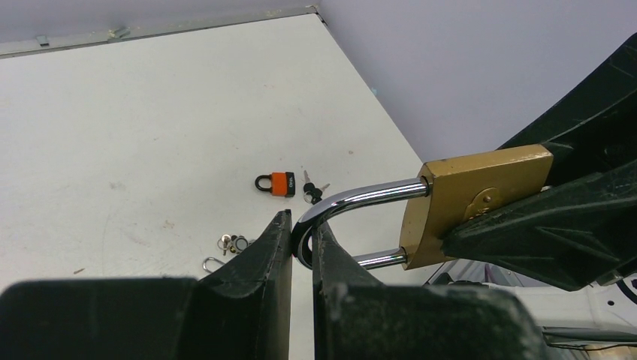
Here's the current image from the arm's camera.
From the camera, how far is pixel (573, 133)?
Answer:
About 14.0 cm.
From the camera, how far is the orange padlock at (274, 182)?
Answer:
About 59.3 cm.
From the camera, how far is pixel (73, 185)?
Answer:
About 46.9 cm.
